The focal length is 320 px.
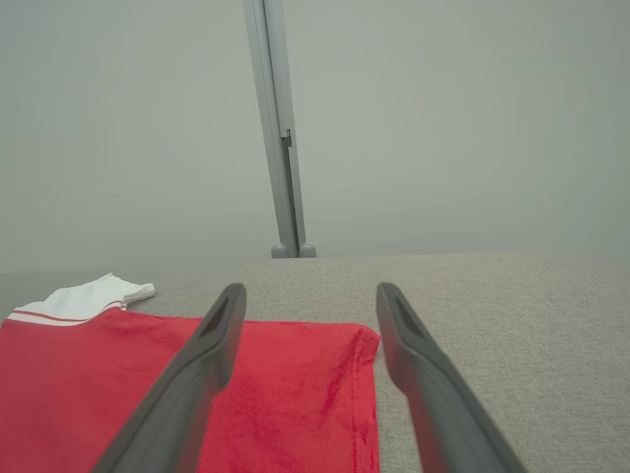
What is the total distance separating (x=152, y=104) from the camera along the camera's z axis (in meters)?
0.695

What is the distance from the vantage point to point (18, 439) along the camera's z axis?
21.1cm

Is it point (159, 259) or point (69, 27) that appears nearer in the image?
point (69, 27)

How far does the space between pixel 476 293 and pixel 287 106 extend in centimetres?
51.4

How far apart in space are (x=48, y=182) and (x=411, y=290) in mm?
913

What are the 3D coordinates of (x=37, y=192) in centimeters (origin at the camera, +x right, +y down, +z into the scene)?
(-71.7, -11.4, 80.6)

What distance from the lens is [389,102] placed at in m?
0.652

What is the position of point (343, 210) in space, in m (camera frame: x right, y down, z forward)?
(0.064, -0.059, 0.755)

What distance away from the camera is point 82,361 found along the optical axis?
0.901 ft

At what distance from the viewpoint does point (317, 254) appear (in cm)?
79.4

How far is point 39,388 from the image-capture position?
0.248m

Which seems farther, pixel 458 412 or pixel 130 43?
pixel 130 43

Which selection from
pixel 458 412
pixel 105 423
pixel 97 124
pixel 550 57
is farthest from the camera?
pixel 97 124

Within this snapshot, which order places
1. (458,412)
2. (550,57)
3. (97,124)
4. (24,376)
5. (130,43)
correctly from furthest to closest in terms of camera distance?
(97,124) > (130,43) > (550,57) > (24,376) > (458,412)

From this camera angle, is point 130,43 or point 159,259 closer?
point 130,43

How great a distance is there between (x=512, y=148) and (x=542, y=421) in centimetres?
59.1

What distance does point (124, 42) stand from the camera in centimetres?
65.0

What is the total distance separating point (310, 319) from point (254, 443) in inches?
5.24

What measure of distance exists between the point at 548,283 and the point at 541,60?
17.88 inches

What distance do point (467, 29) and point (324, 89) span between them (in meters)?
0.266

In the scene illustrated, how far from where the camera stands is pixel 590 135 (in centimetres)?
63.7

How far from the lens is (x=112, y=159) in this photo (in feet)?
2.471

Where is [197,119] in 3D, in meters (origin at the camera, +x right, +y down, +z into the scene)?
(-0.251, -0.248, 0.701)
